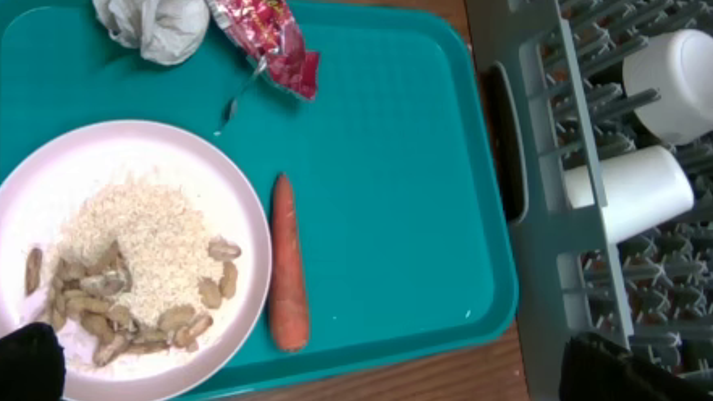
Operator: A tool is carried from the orange-brown stick seen at (288, 301) straight over to the white tissue seen at (152, 16). Does it head right or left in the picture?
A. left B. right
Robot: A.
Operator: Suppose a coordinate system puts the orange-brown stick seen at (288, 301) at a higher x than the white tissue seen at (152, 16). Toward which image side, right or left, does x increase?
A. left B. right
Robot: B.
Operator: Working up from the photo's lower edge, would the white tissue seen at (152, 16) be met later than the orange-brown stick seen at (288, 301)?
A. yes B. no
Robot: A.
